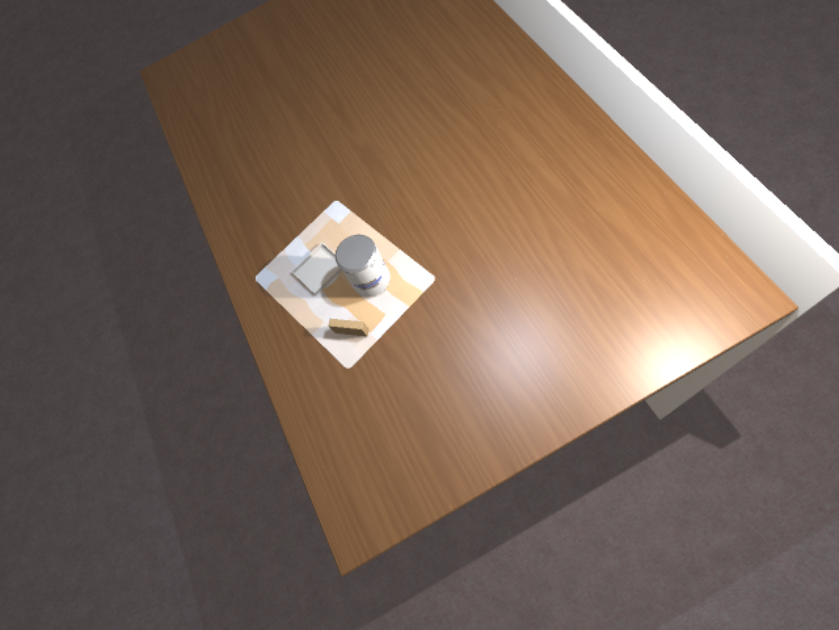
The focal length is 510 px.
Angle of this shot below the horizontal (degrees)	65
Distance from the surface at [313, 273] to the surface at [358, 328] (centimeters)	18
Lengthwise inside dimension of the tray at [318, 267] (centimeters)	8
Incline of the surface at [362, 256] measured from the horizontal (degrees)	1
